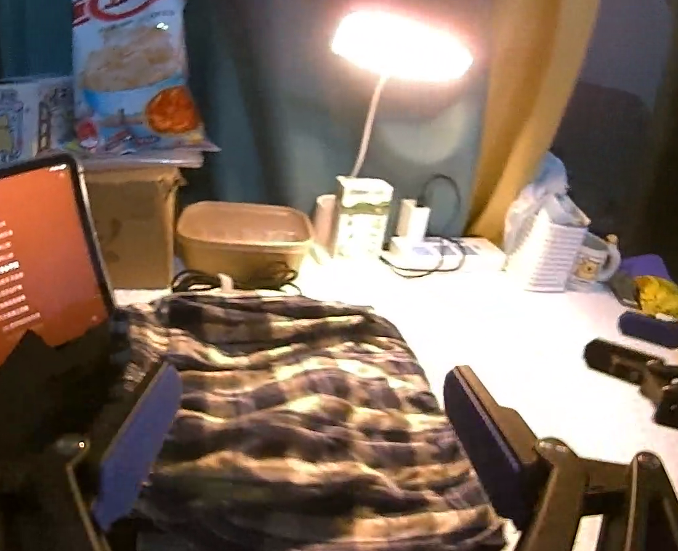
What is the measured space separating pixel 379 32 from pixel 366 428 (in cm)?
33.8

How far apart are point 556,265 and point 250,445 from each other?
0.506 metres

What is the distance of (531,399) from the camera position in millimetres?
351

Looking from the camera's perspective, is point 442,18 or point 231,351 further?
point 442,18

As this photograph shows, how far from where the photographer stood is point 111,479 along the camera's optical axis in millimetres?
61

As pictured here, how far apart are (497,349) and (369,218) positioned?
0.228 metres

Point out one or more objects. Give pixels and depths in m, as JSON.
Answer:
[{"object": "brown lidded container", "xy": [244, 238], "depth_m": 0.430}, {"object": "snack bag", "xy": [132, 50], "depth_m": 0.332}, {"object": "cardboard box", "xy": [132, 227], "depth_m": 0.355}, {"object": "plaid pants", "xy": [305, 424], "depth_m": 0.196}]

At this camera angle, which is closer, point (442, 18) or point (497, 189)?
point (442, 18)

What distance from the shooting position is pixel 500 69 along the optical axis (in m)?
0.427

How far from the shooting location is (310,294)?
0.453 m

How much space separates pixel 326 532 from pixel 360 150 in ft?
1.453

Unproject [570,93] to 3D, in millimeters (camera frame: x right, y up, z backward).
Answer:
(338, 256, -422)

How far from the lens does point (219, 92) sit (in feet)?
1.478

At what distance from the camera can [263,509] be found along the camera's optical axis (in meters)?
0.164

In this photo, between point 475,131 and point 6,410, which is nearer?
point 6,410

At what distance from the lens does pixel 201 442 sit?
17.2 cm

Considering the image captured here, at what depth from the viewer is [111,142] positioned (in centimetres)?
36.5

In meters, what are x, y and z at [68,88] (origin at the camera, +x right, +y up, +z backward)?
(-0.331, 0.234, -0.338)
